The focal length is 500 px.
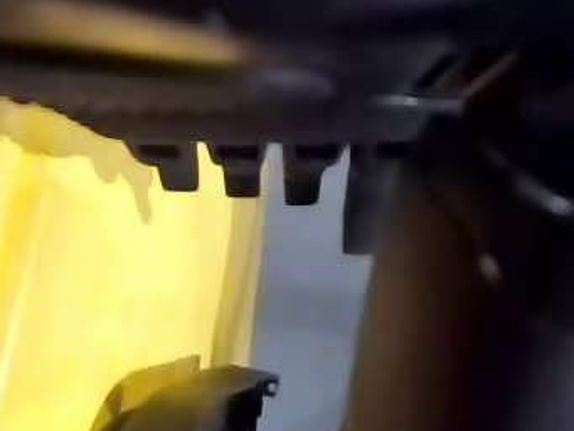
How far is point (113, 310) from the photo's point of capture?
215mm

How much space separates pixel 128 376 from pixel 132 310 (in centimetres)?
3.1

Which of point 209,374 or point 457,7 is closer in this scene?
point 457,7

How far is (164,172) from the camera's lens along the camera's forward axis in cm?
15.7

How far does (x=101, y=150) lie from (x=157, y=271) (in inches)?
3.48

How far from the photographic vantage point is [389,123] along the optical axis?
6.7 centimetres

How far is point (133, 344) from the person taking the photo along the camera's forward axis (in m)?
0.24

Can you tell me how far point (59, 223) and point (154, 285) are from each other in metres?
0.10

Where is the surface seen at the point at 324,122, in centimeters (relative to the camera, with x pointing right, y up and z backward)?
(0.5, 1.3, -6.9)

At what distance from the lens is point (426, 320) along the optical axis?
0.06 metres

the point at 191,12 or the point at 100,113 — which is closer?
the point at 191,12

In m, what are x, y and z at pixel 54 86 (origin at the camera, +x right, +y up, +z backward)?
(-0.026, 0.014, -0.056)

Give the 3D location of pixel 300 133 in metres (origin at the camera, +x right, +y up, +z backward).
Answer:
(0.002, 0.012, -0.076)

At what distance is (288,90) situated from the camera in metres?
0.06

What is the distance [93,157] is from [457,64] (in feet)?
0.53

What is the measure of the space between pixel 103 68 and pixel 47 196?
0.407 feet

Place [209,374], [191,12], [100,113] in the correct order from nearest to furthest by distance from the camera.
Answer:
1. [191,12]
2. [100,113]
3. [209,374]

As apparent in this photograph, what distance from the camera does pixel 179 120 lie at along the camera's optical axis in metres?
0.07

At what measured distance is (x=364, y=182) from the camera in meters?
0.12

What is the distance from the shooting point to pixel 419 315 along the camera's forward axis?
0.197 ft

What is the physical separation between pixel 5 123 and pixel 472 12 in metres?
0.14

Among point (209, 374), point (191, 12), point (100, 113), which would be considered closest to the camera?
point (191, 12)
